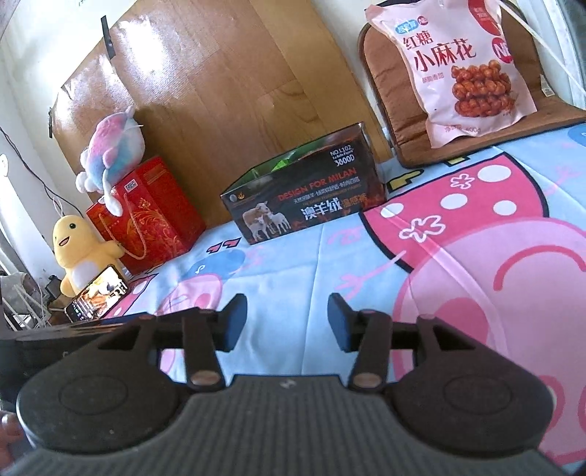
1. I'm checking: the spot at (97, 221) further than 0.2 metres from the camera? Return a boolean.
True
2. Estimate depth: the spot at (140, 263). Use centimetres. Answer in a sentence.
The spot at (140, 263) has a depth from the camera of 53.7 centimetres.
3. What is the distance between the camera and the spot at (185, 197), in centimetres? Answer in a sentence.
The distance from the camera to the spot at (185, 197) is 54.8 centimetres.
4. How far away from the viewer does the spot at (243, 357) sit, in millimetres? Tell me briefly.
The depth of the spot at (243, 357) is 200 millimetres.
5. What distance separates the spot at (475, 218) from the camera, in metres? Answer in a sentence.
The z-distance from the camera to the spot at (475, 218) is 0.190 metres.
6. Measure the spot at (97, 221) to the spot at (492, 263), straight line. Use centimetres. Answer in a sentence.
The segment joining the spot at (97, 221) and the spot at (492, 263) has a length of 65.9 centimetres.
